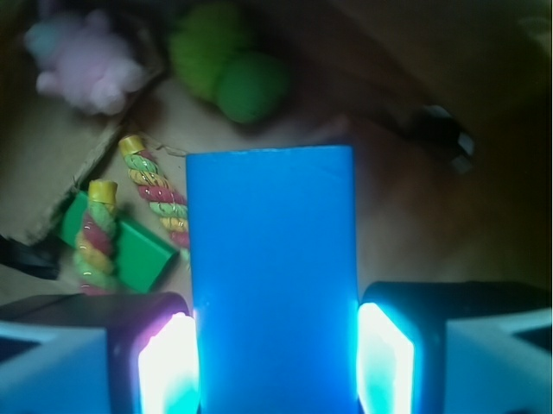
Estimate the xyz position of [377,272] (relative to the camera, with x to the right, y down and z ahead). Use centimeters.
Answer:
(7.4, 4.0, 18.4)

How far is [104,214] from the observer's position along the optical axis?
5.75 inches

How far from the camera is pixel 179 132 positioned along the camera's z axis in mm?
179

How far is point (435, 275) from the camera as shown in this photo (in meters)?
0.186

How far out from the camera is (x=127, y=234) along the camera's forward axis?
0.161 m

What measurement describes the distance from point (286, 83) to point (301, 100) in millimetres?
33

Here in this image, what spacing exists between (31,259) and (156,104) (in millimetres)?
126

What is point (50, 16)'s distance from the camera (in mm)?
138

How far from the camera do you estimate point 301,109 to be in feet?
0.562

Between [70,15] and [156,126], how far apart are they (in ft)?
0.249

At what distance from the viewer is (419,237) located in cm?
18.4

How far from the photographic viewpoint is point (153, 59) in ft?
0.534

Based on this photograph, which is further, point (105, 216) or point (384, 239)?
point (384, 239)

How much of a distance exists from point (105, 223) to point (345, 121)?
0.152m

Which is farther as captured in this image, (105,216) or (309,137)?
(309,137)

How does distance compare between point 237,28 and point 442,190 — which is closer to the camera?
point 237,28

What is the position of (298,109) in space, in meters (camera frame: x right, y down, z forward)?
(0.022, -0.062, 0.175)

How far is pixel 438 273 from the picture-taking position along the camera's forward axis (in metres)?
0.186

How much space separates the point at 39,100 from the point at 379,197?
230 mm

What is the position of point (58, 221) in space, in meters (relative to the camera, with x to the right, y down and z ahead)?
(-0.117, 0.006, 0.157)

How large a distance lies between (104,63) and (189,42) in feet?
0.149
